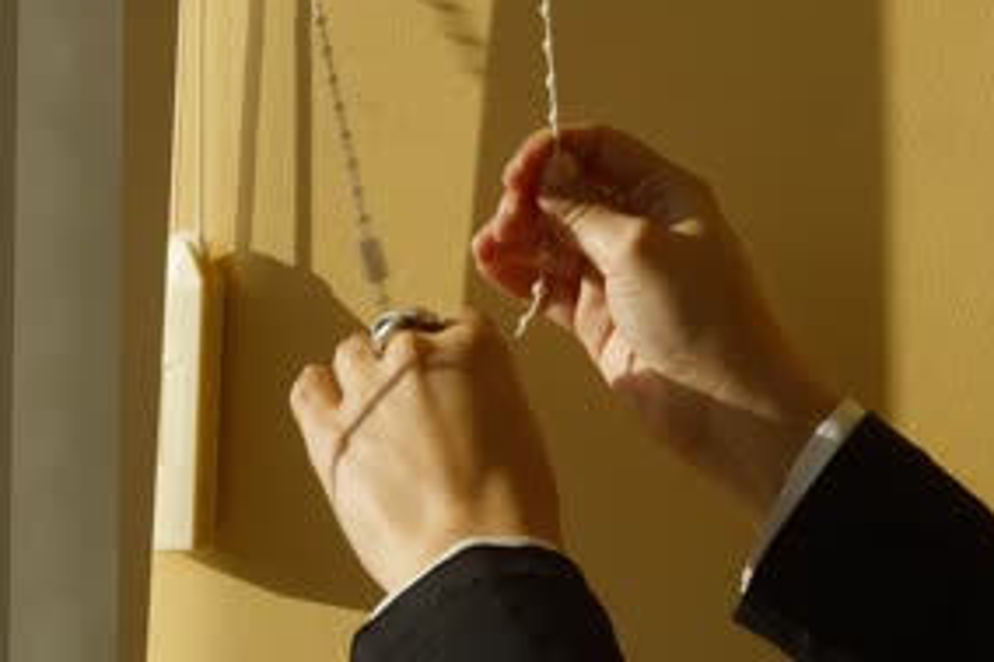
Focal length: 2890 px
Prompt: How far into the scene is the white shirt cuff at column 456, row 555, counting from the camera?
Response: Roughly 42.8 inches from the viewpoint.

